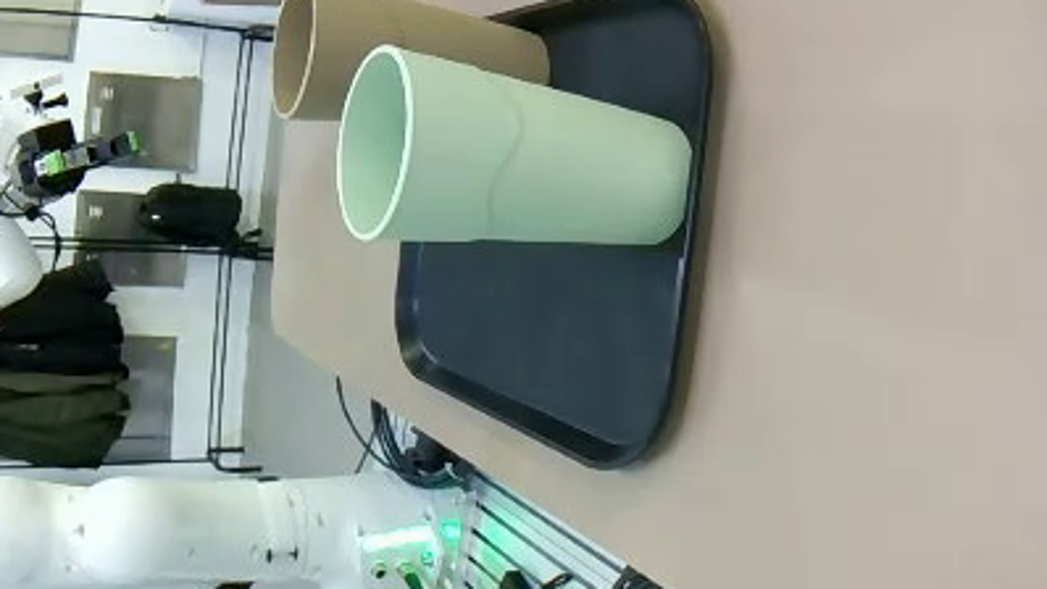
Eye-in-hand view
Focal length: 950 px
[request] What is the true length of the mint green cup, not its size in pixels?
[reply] 17.2 cm
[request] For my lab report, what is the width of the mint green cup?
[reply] 7.3 cm
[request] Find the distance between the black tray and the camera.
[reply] 53.1 cm
